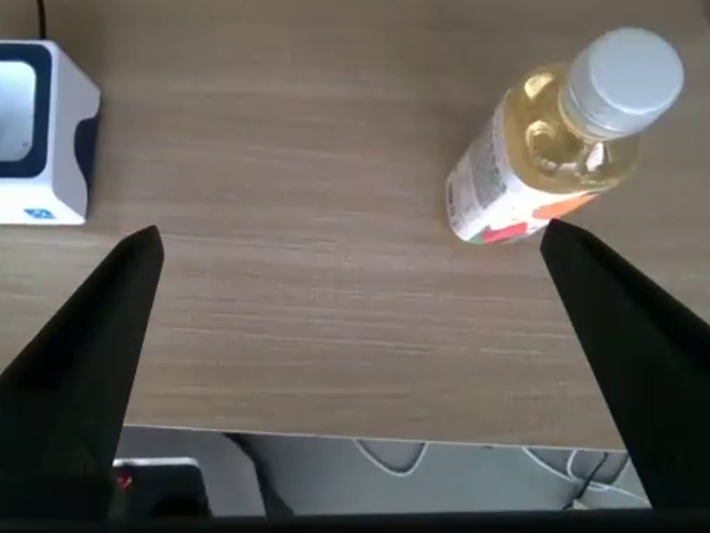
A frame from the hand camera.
(1) What is the length of the bottle at its widest or tallest, whichever is longer? Tell me briefly.
Solution: Estimated 6.6 in.
(2) farther from camera: the cap or the bottle? Answer in a sentence.
Solution: That's the bottle.
(3) Determine the physical width of the bottle. Tell me briefly.
Solution: Best guess: 2.8 in.
